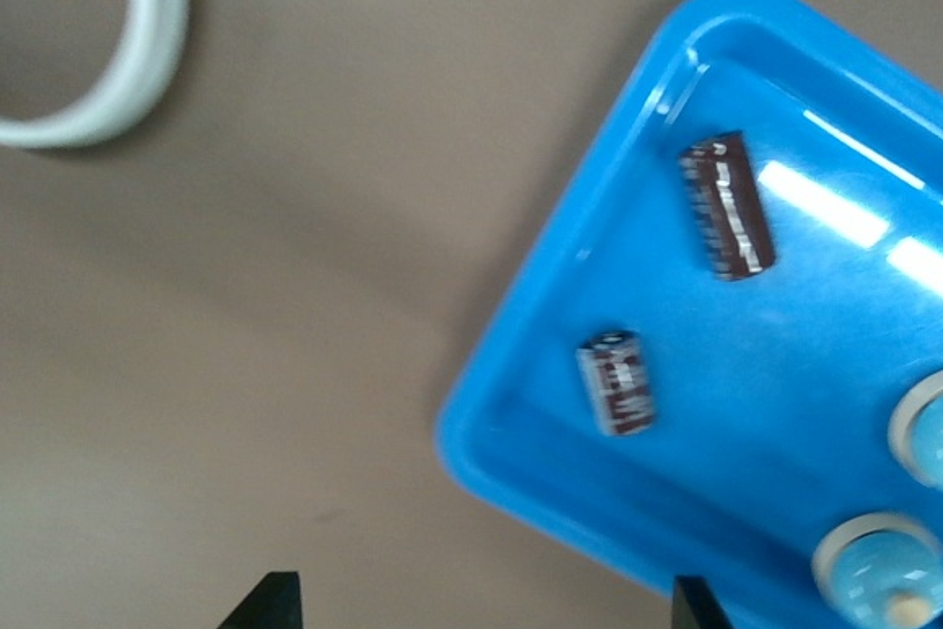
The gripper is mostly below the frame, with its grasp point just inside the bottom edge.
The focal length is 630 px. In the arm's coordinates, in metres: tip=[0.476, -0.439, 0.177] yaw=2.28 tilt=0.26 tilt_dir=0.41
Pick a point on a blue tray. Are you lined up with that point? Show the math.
Blue tray: pixel (538, 380)
Where the gripper would land: (532, 374)
Error right in the picture ≈ 0.003 m
Error up in the picture ≈ -0.004 m
Picture right, in the arm's axes = (cos(yaw), sin(yaw)) = (cos(2.28), sin(2.28)) = (-0.651, 0.759)
Picture up, in the arm's axes = (-sin(yaw), cos(yaw)) = (-0.759, -0.651)
Move = error right × picture right + error up × picture up = 0.003 × (-0.651, 0.759) + (-0.004) × (-0.759, -0.651) = (0.001, 0.005) m
New position = tip + move = (0.476, -0.439) + (0.001, 0.005) = (0.477, -0.434) m
Length of the move = √(0.001² + 0.005²) = 0.005 m
Lined up (within 0.02 m)? 0.005 < 0.02, so yes
